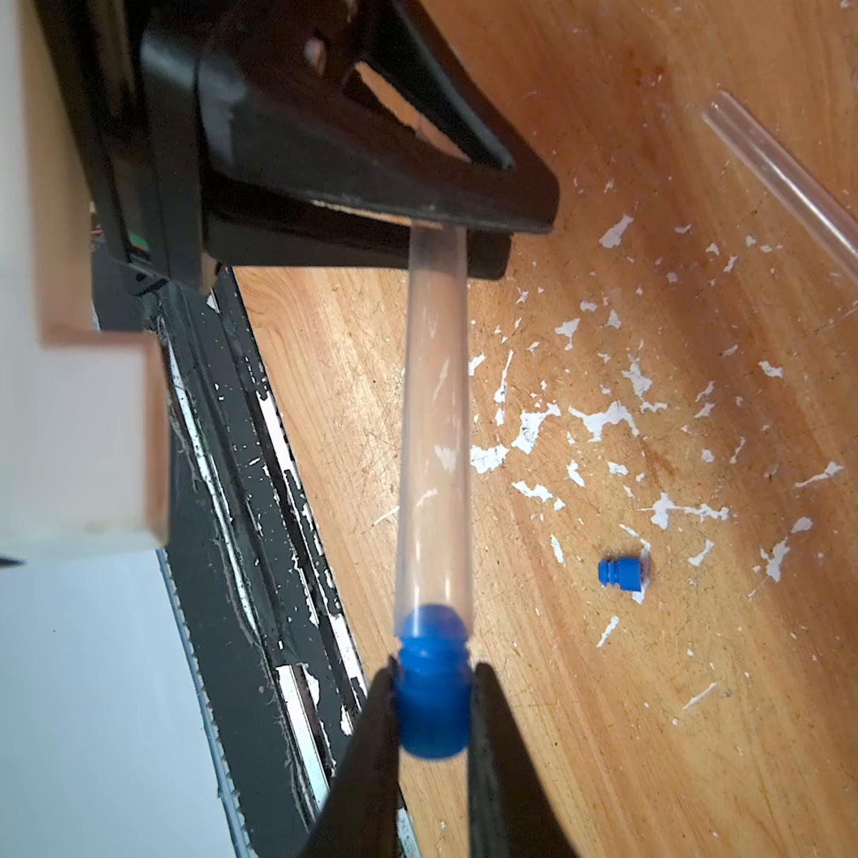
**Imagine the robot picked up the tube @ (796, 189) and placed it at the blue stopper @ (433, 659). Would it have moved the object closer to the camera or farther from the camera?**
Closer.

**To get to the tube, must the blue stopper move right or left in the picture?**
Right.

**To head to the tube, should the blue stopper move down or up in the image?**
Up.

**Is the width of the blue stopper smaller than 29mm?**
Yes.

